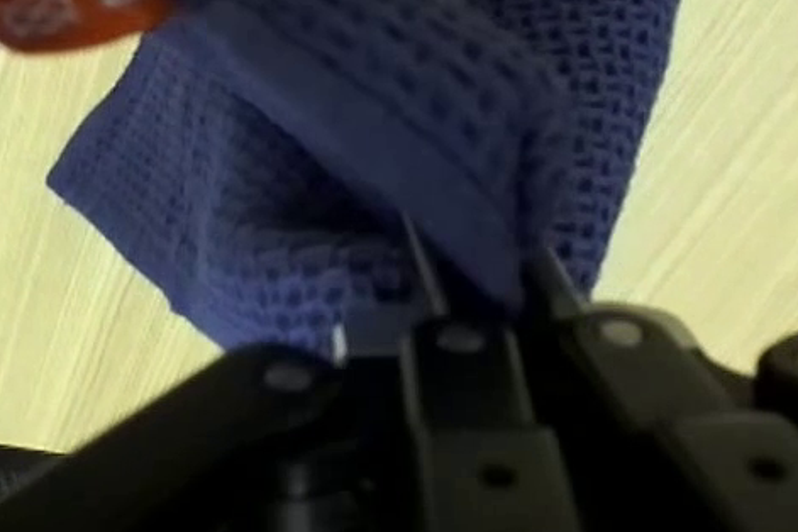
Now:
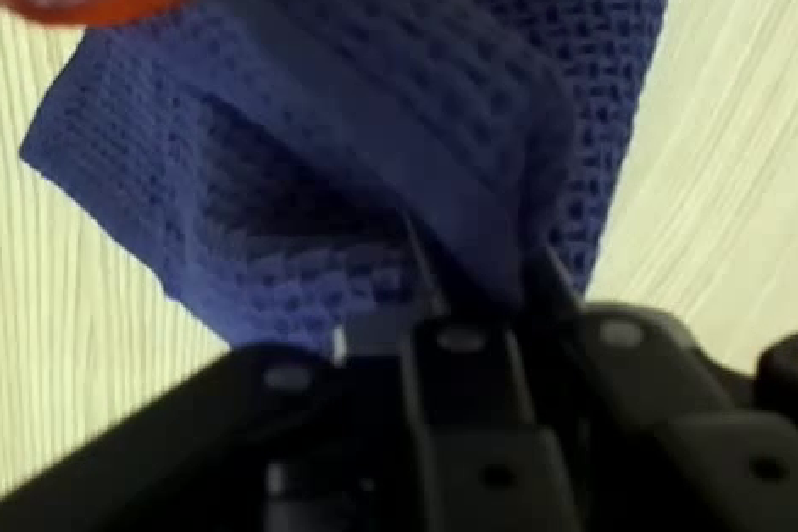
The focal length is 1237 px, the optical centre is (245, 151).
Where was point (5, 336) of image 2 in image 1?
out of view
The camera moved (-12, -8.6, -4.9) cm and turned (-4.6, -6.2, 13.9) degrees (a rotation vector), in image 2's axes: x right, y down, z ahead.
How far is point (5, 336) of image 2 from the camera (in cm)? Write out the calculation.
Match in image 1: out of view, so can't triangulate
Depth by eye ≈ 68.7 cm
